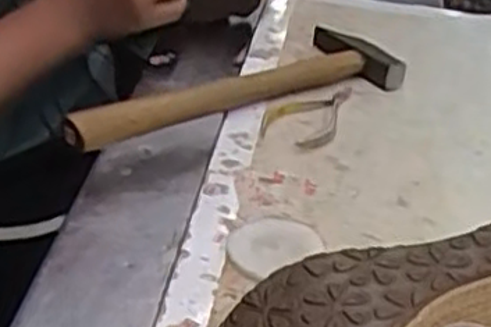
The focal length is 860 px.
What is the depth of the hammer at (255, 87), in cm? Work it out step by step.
Edge pixels: (64, 129), (401, 60)
Physical span parallel to the image plane ≈ 26.2 cm
Span in pixels = √((401 - 64)² + (129 - 60)²) = 344 px
Distance from the camera = focal length · physical span / span in pixels = 860 · 26.2 / 344 = 65.5 cm
